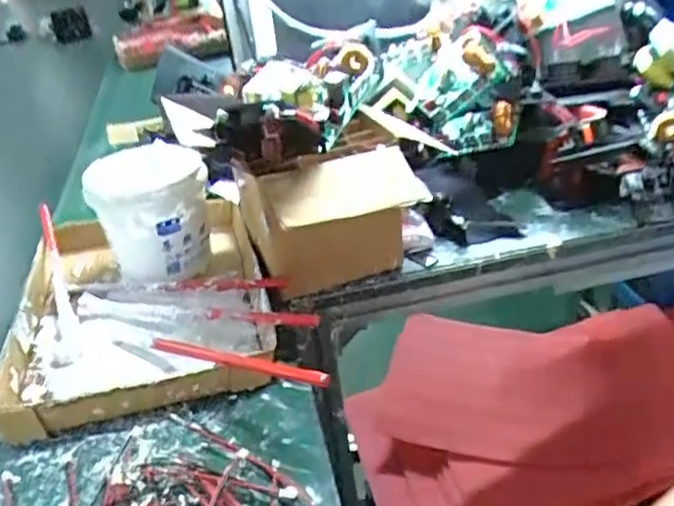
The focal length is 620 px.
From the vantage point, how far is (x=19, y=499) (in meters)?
0.460

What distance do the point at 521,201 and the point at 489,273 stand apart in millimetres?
124

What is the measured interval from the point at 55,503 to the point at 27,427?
3.12 inches

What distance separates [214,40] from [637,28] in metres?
1.540

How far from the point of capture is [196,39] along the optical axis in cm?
206.1

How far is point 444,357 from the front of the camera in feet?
3.560

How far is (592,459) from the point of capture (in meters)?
1.059

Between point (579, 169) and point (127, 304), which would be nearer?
point (127, 304)

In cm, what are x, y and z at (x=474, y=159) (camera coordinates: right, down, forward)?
(16.9, -11.5, 76.1)

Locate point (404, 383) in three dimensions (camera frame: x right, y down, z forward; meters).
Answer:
(0.117, 0.225, 1.069)

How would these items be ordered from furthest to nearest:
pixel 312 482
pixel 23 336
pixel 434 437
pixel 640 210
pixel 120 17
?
pixel 120 17 → pixel 434 437 → pixel 640 210 → pixel 23 336 → pixel 312 482

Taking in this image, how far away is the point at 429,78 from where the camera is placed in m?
0.729

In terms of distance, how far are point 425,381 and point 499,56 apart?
0.567 metres

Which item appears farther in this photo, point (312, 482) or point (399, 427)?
point (399, 427)

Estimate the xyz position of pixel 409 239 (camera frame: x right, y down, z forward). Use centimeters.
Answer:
(7.9, -1.5, 67.5)

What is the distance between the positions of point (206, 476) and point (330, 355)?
0.271m

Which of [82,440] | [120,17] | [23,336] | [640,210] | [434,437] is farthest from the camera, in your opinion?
[120,17]

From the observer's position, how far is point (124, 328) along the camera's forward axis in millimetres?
612

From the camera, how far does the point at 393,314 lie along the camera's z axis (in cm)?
67.8

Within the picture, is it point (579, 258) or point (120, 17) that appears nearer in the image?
point (579, 258)

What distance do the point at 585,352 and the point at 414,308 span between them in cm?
55.4

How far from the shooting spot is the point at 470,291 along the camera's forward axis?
0.673 m

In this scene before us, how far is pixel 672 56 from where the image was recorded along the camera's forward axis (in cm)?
69.8
